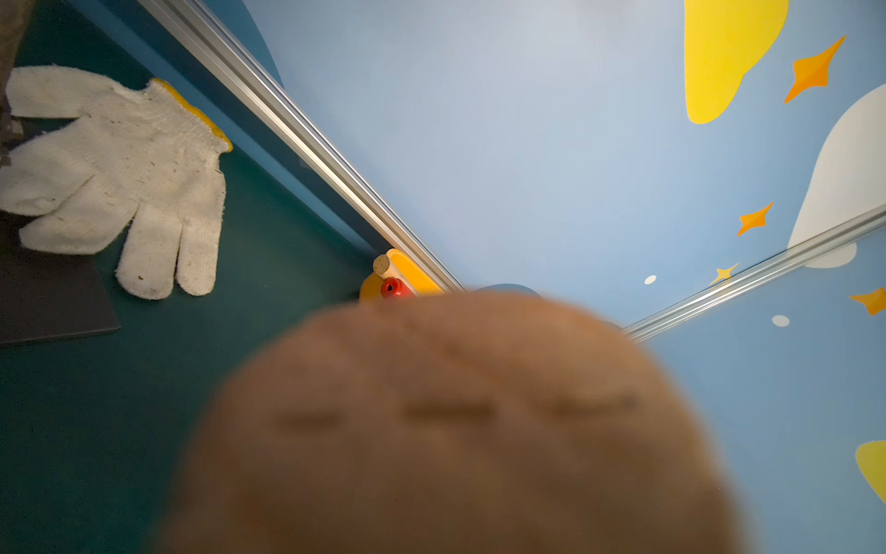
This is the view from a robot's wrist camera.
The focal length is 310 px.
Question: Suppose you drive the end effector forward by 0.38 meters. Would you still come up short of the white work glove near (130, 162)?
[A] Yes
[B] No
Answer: [B]

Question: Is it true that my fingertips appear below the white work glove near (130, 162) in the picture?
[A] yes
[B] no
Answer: [A]

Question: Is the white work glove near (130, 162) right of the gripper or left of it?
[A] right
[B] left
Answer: [B]

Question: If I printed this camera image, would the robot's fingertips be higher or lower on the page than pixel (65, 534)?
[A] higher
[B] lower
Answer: [A]

